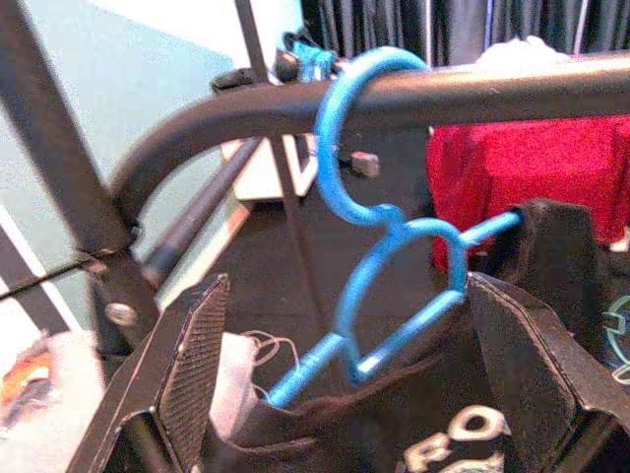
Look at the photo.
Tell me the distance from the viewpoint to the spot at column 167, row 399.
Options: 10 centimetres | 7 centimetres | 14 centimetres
7 centimetres

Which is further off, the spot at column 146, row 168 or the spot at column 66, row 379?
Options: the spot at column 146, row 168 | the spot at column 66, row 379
the spot at column 66, row 379

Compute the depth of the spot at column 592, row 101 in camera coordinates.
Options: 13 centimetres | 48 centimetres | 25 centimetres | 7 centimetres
13 centimetres

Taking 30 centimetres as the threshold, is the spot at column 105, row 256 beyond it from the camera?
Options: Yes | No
No

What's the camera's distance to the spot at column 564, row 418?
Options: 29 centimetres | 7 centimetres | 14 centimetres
7 centimetres

